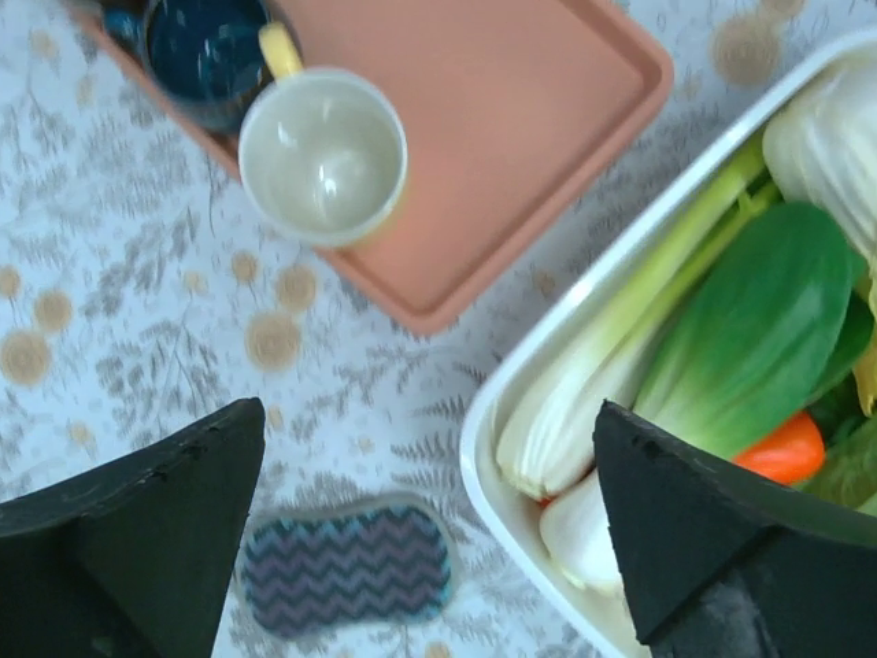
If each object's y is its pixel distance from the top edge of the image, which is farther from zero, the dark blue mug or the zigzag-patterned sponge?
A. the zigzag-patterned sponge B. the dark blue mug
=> A.
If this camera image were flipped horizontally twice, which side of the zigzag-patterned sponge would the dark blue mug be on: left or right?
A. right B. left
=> B.
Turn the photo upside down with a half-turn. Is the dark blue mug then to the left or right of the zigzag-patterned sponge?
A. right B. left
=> A.
